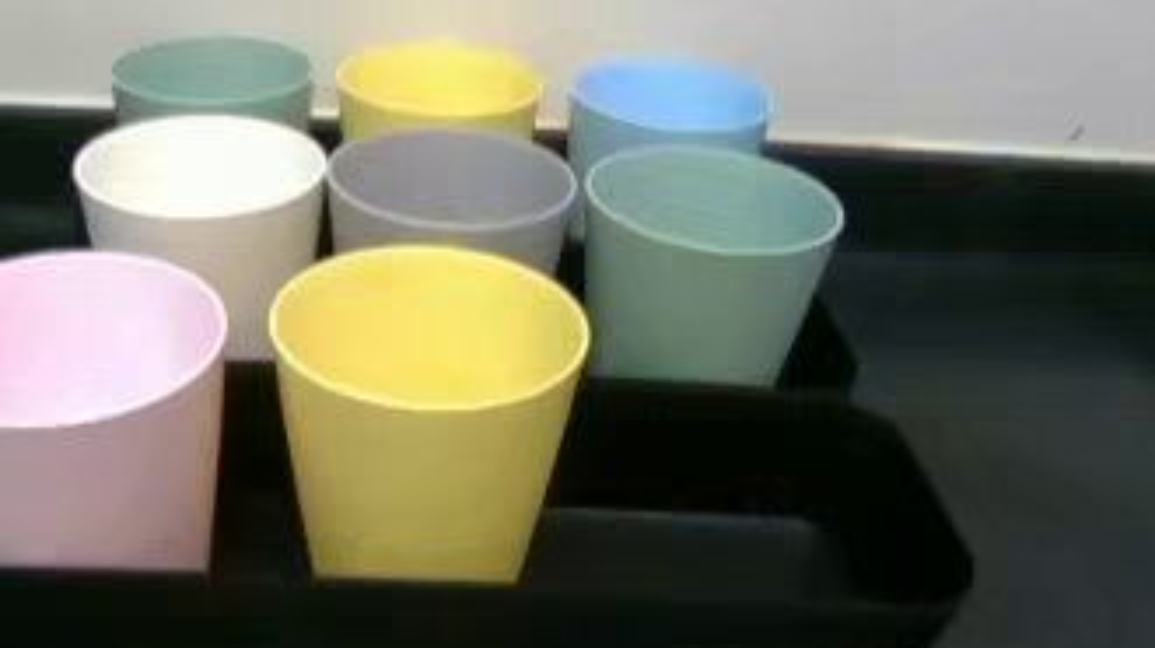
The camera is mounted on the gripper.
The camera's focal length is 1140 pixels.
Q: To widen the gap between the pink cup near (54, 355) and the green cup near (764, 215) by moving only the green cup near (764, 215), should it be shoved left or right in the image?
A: right
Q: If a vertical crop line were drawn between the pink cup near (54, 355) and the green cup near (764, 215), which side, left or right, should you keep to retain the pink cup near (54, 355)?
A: left
